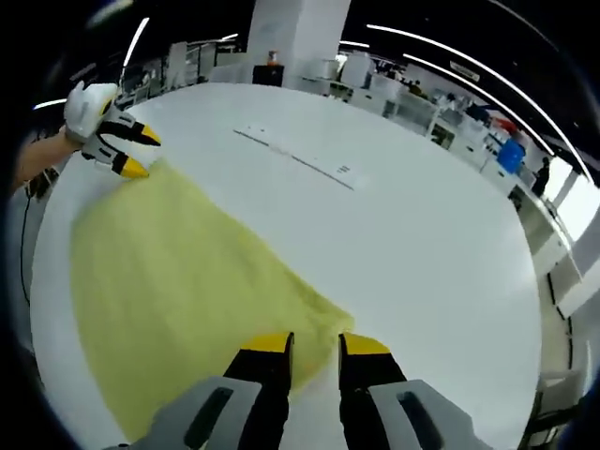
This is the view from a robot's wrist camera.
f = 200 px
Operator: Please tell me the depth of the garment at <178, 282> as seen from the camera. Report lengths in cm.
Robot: 13.0
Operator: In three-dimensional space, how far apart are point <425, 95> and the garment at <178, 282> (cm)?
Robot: 639.6
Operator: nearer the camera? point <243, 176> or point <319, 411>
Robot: point <319, 411>
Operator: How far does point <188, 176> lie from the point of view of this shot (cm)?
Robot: 22.3
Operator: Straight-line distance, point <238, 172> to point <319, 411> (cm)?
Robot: 26.9
